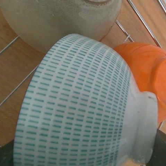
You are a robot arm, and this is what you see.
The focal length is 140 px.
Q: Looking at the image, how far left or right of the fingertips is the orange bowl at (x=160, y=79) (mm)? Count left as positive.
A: -66
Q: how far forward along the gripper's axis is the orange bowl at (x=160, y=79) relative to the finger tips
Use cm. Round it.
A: 5
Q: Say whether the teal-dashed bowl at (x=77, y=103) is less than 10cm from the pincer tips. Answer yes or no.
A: yes
